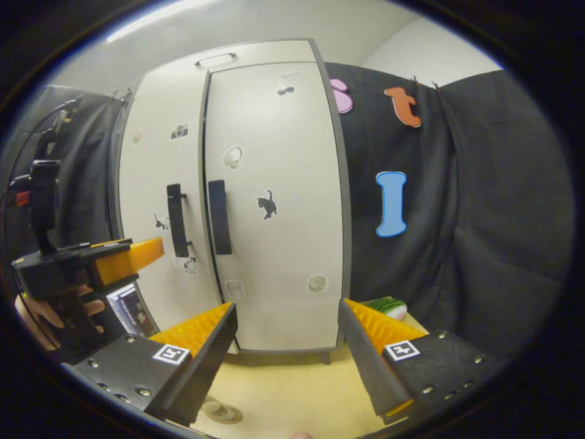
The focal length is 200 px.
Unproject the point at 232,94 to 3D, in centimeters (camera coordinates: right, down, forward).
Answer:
(-12.2, -30.1, 31.6)

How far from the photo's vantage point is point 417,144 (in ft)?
2.265

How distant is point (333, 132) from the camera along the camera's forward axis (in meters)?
0.329

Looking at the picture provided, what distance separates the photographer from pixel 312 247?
0.354 metres

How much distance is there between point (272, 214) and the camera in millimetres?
345

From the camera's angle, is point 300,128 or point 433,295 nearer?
point 300,128

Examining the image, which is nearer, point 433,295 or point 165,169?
point 165,169

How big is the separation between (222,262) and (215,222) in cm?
10.1

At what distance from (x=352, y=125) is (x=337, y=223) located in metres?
0.580

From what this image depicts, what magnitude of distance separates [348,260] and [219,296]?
274 millimetres

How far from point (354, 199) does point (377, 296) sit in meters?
0.549

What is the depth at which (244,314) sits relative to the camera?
0.374 metres

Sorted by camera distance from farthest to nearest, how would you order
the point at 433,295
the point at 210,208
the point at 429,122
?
the point at 433,295
the point at 429,122
the point at 210,208

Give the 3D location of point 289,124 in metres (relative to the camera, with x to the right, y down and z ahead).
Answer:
(-0.004, -0.202, 0.327)

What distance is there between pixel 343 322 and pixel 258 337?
368 millimetres

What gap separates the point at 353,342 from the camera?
99 mm

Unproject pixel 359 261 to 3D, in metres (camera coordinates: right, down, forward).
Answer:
(0.292, 0.202, 0.787)

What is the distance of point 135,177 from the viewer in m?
0.318

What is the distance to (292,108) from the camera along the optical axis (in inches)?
12.71

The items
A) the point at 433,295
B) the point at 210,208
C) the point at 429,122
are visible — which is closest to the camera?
the point at 210,208

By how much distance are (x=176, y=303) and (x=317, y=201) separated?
40.1cm

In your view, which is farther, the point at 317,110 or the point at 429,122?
the point at 429,122

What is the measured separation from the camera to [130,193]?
322 mm
